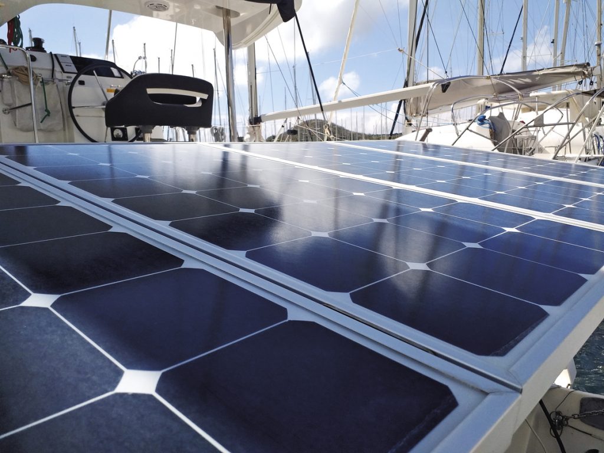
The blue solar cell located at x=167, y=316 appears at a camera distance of 39.5 cm.
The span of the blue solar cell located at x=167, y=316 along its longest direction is 15.5 cm.
